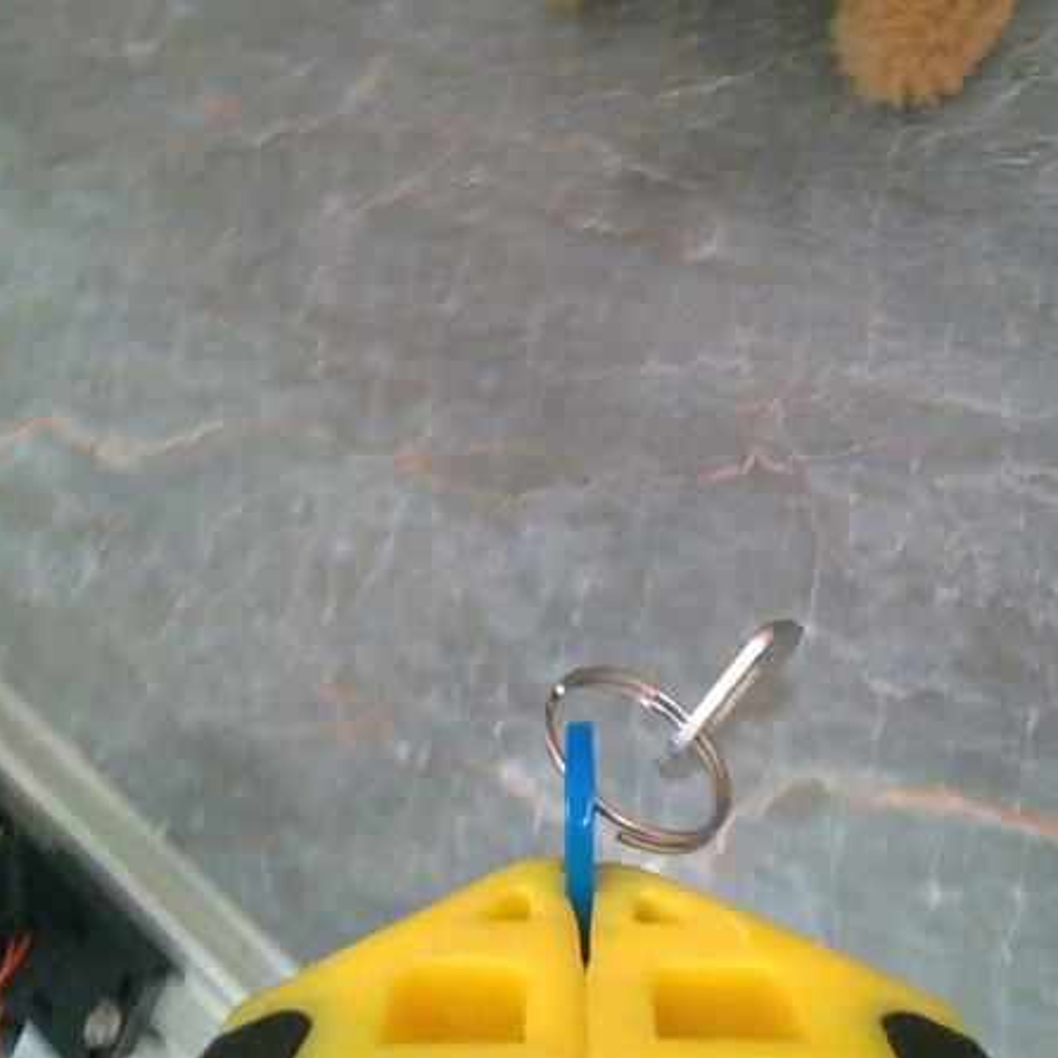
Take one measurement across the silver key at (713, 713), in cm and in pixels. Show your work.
True size ≈ 6.2 cm
Endpoints: (662, 774), (793, 620)
Size in the image = √((793 − 662)² + (774 − 620)²) = 202 px
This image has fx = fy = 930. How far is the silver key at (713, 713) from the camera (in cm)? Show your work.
Depth = focal length × true size / size in the image = 930 × 6.2 / 202 = 28.5 cm
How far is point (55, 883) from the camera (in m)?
0.381
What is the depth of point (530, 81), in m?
0.314
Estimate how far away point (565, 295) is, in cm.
30.5
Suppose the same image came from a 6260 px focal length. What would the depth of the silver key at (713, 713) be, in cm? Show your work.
Depth = focal length × true size / size in the image = 6260 × 6.2 / 202 = 192.1 cm
